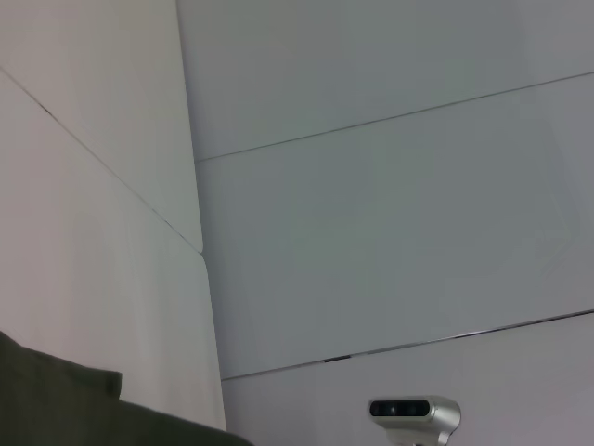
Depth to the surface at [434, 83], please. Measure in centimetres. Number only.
94.0

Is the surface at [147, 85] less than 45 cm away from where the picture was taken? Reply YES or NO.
NO.

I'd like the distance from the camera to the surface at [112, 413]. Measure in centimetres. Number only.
43.3

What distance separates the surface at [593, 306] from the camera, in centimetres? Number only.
80.5

